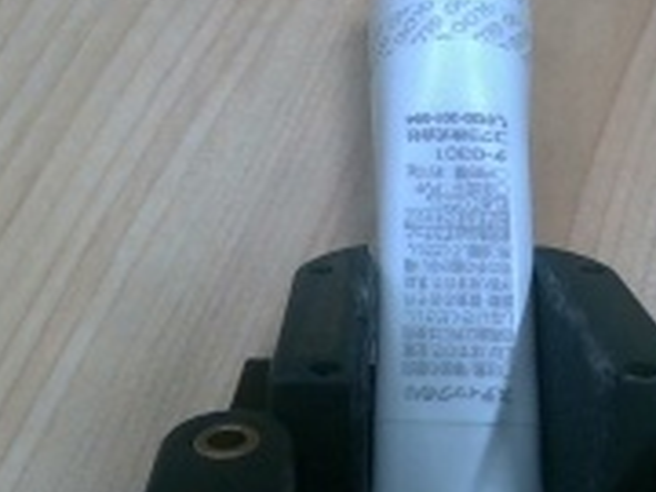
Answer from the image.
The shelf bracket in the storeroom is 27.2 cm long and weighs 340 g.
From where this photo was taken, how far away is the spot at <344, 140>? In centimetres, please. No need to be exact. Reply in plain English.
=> The camera is 13 centimeters from the spot at <344, 140>.
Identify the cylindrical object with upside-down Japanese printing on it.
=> It is a glue stick with a printed label.
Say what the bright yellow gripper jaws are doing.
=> The jaws are black, not yellow; they're holding a tube.
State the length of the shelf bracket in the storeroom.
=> The shelf bracket is 27.2 cm long.
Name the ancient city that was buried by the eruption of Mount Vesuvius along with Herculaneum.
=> Pompeii
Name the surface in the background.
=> A light wood-grain surface
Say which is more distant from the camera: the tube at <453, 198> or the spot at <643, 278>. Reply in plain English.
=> The spot at <643, 278>, I'd say.
